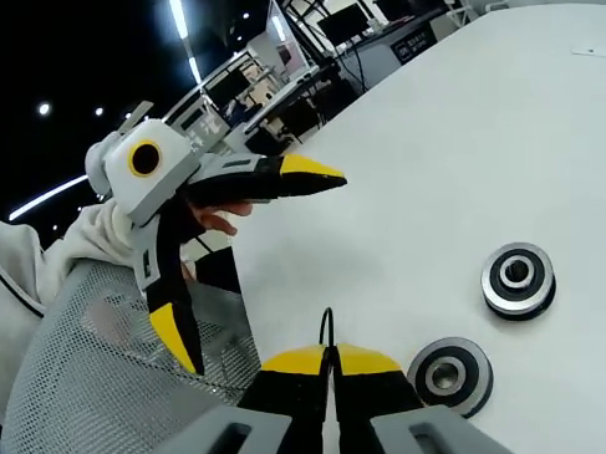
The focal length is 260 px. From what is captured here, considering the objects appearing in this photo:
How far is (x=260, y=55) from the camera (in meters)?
3.996

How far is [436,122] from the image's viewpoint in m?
0.280

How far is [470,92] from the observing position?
0.896ft

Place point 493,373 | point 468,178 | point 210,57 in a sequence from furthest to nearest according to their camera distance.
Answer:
point 210,57
point 468,178
point 493,373

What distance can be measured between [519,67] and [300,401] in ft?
1.487

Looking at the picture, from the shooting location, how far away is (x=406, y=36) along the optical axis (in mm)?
1546

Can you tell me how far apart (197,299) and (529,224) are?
30.5cm

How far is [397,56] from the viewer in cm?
162.9

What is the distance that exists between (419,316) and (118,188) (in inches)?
8.73

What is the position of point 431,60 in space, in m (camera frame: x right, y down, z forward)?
(0.290, -0.388, 0.469)

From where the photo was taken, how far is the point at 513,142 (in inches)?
6.79

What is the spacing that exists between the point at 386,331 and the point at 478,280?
0.216 ft

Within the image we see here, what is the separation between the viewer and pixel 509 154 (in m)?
0.169

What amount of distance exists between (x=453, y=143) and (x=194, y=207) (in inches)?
10.28

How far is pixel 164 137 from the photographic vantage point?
0.562 feet

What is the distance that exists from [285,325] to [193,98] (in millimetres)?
5311

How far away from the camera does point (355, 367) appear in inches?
3.25

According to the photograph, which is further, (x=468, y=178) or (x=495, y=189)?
(x=468, y=178)

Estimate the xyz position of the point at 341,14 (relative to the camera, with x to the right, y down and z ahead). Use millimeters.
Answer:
(326, -2048, 1911)

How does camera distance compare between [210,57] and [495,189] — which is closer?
[495,189]

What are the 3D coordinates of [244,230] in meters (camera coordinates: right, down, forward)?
(-0.098, 0.006, 0.433)

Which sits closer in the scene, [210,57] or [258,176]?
[258,176]

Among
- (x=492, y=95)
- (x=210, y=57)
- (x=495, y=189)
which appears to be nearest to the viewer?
(x=495, y=189)
